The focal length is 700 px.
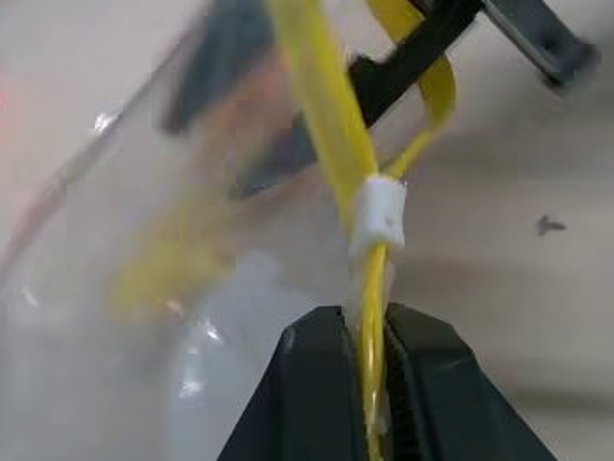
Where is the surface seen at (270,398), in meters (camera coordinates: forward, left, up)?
(0.075, 0.004, -0.018)

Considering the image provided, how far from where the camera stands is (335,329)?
8.2cm

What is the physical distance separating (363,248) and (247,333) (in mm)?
125

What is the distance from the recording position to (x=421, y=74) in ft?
0.59

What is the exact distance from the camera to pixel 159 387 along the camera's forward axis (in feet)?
0.72

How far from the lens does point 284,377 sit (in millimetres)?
74

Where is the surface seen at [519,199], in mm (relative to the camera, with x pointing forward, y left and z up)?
(209, -63, 9)

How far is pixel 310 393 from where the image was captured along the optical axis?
71mm

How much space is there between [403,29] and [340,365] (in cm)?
12.6

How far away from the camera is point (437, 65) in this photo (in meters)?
0.18

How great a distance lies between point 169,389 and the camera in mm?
216

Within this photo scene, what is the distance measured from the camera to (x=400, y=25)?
180 millimetres

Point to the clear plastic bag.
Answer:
(64,391)
